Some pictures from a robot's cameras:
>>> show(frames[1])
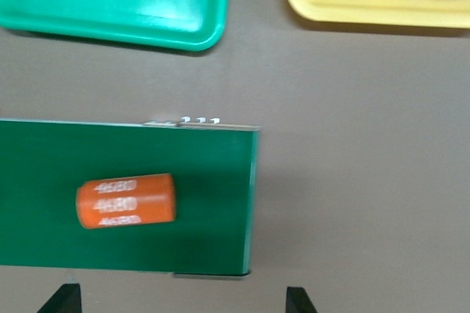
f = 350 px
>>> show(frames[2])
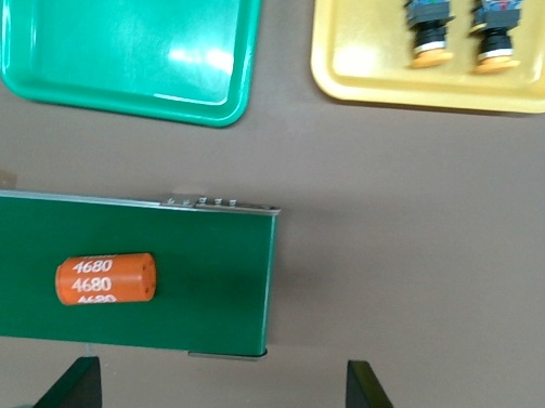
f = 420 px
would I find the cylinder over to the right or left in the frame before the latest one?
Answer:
left
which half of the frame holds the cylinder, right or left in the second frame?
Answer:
left
